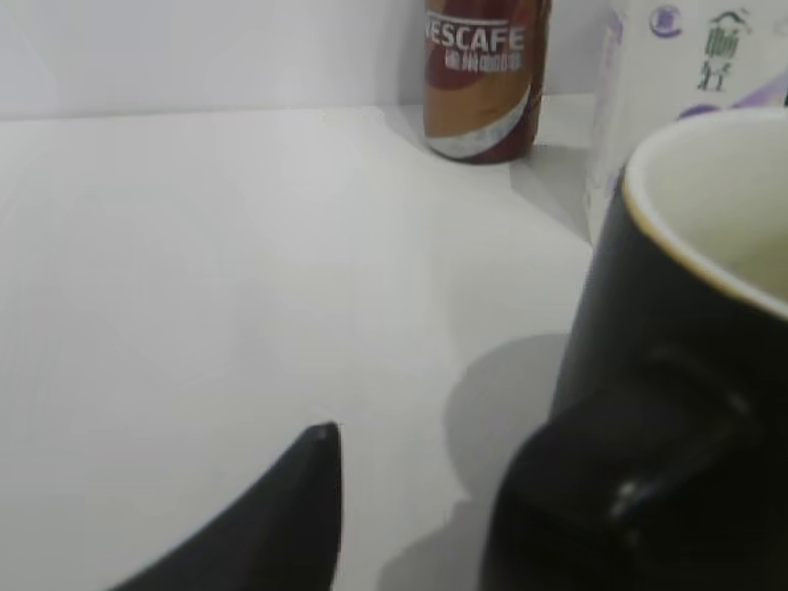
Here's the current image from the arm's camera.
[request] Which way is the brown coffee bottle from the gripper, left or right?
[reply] right
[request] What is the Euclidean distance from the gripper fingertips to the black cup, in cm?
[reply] 4.7cm
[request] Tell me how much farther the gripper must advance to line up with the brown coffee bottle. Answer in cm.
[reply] 19.7cm
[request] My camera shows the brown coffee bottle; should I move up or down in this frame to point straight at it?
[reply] up
